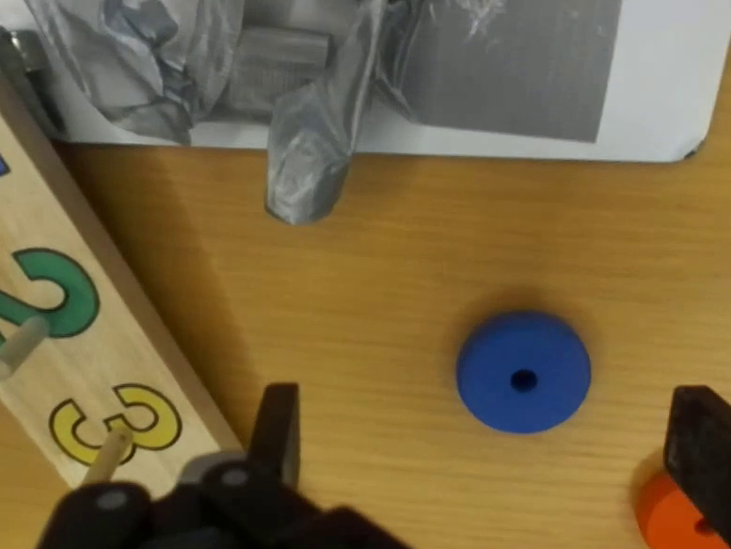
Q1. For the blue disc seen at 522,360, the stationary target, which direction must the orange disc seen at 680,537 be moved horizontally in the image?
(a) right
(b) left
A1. b

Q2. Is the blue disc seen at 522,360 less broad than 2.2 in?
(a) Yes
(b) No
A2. a

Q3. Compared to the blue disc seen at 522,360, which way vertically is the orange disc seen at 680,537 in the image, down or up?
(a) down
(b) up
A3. a

